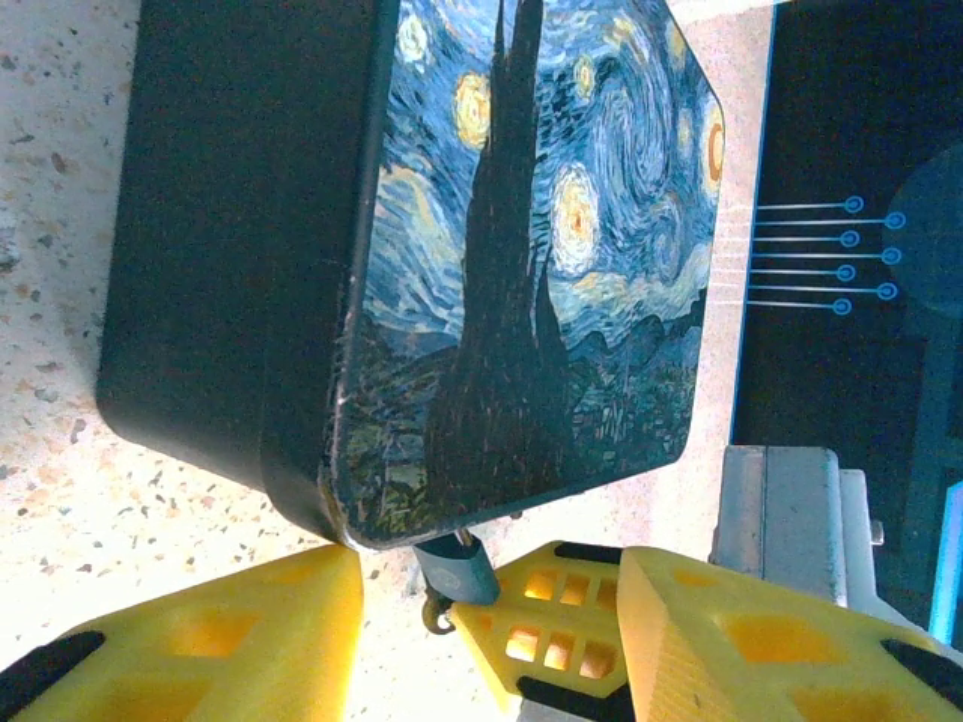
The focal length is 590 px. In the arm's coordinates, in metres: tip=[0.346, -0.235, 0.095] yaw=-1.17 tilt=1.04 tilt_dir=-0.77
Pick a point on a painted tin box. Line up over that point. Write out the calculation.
Painted tin box: at (527, 256)
Going straight down, the gripper lands at: (196, 478)
Offset right in the picture ≈ 0.023 m
Offset up in the picture ≈ 0.051 m
Picture right, in the arm's axes = (cos(yaw), sin(yaw)) = (cos(-1.17), sin(-1.17)) = (0.390, -0.921)
Picture up, in the arm's axes = (-sin(yaw), cos(yaw)) = (0.921, 0.390)
Move = offset right × picture right + offset up × picture up = 0.023 × (0.390, -0.921) + 0.051 × (0.921, 0.390) = (0.056, -0.001) m
Goal = tip + move = (0.346, -0.235) + (0.056, -0.001) = (0.402, -0.236) m
Length of the move = √(0.056² + (-0.001)²) = 0.056 m
Already lined up (within 0.02 m)? 0.056 ≥ 0.02, so no
